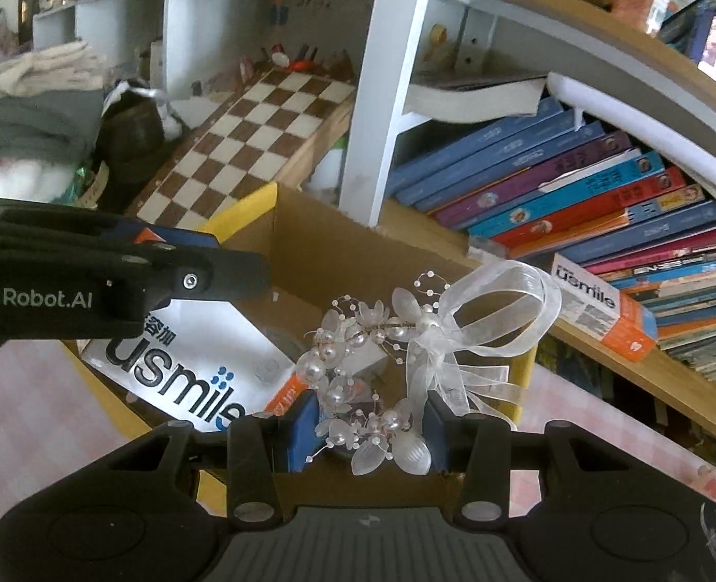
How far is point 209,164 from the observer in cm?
38.0

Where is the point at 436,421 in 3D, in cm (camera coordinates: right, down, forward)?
(2.2, 3.7, 10.5)

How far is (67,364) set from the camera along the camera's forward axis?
0.277 m

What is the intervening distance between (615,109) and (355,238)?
0.227 m

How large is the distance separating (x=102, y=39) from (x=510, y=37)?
2.852 ft

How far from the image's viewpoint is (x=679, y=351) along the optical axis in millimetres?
350

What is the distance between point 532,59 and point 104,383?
599 mm

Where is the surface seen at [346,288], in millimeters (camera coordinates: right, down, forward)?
(-10, -2, 341)

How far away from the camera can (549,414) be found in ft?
1.079

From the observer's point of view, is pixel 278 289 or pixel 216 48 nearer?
pixel 278 289

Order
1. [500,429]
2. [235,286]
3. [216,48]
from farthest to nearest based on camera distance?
[216,48]
[235,286]
[500,429]

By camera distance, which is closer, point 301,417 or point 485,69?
point 301,417

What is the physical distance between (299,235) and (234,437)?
0.870 ft

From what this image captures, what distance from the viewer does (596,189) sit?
1.088ft

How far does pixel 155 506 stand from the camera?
51 millimetres

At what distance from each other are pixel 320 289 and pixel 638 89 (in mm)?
487

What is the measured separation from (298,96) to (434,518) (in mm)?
446

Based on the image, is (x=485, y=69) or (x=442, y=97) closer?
(x=442, y=97)

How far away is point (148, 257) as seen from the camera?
0.088 metres

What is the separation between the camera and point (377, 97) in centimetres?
31.4

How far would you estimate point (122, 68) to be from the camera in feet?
2.300

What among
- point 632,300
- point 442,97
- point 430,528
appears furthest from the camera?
point 632,300

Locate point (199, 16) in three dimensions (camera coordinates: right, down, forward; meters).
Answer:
(-0.266, -0.461, 0.487)
